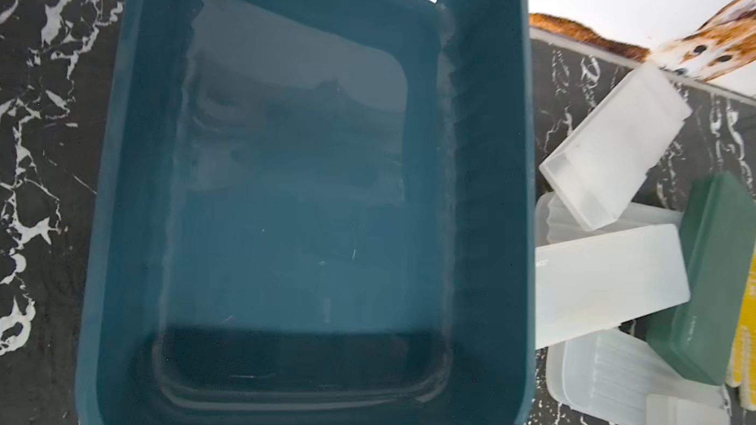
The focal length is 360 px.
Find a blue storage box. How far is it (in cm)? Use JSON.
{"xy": [307, 313], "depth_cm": 25.6}
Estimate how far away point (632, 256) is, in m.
0.316
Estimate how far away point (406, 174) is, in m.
0.297
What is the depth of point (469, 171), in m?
0.291
